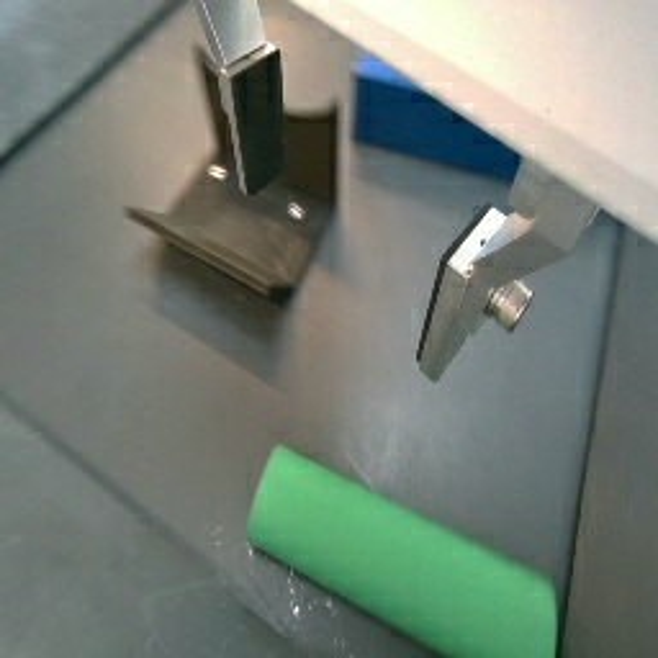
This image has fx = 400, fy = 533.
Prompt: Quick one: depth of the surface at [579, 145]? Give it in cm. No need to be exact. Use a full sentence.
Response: The surface at [579, 145] lies at roughly 6 centimetres from the camera.

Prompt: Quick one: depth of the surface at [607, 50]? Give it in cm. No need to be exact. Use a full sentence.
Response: The surface at [607, 50] lies at roughly 6 centimetres from the camera.

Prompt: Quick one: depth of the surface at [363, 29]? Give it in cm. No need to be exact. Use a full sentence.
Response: The surface at [363, 29] lies at roughly 8 centimetres from the camera.

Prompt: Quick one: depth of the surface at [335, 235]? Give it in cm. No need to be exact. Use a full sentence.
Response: The surface at [335, 235] lies at roughly 32 centimetres from the camera.

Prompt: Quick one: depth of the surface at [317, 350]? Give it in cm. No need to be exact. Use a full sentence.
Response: The surface at [317, 350] lies at roughly 28 centimetres from the camera.

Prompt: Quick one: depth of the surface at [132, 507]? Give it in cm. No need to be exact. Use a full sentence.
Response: The surface at [132, 507] lies at roughly 24 centimetres from the camera.

